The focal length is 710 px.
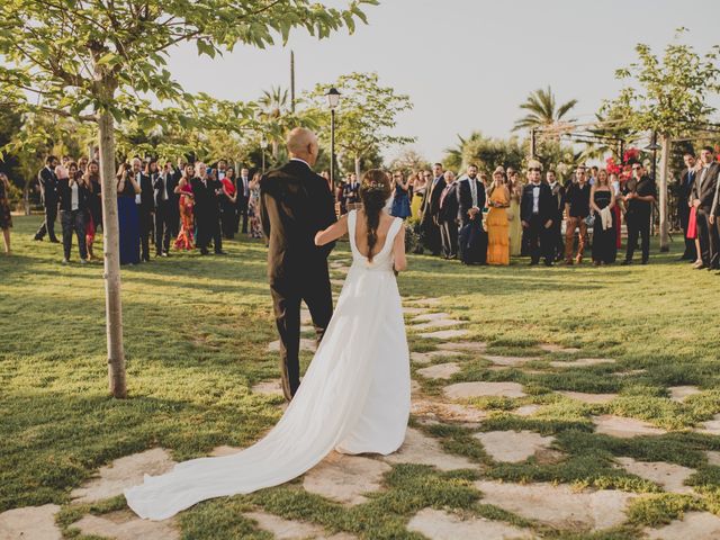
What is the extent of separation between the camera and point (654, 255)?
1658 centimetres

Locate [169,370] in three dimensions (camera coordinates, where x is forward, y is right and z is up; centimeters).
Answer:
(666, -179, -95)

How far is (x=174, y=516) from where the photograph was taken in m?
3.69

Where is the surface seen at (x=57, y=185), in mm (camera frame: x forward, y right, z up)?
(14438, -6157, 1731)

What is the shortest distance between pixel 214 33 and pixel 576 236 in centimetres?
1579

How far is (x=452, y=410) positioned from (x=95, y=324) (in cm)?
518

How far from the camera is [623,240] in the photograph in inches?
854

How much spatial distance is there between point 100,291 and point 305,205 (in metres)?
6.94

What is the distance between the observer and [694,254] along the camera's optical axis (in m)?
15.4

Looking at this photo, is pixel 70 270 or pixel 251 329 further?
pixel 70 270

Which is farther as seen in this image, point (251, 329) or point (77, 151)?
point (77, 151)

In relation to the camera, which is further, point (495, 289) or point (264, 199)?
point (495, 289)

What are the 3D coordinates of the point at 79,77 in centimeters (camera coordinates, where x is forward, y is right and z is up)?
(538, -213, 147)

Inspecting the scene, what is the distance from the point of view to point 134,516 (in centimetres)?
372

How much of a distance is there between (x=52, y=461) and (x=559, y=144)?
3909 cm

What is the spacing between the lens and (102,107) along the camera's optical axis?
14.7ft

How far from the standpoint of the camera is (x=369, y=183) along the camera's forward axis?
4895 millimetres

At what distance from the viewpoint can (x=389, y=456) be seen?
4539 millimetres

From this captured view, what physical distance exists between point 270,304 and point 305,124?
223 inches

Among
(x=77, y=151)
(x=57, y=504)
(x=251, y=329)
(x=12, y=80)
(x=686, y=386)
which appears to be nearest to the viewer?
(x=57, y=504)

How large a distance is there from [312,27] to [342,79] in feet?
94.5

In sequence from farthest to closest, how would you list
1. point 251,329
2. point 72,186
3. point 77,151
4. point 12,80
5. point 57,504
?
1. point 77,151
2. point 72,186
3. point 251,329
4. point 12,80
5. point 57,504

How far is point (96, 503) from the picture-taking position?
3838 mm
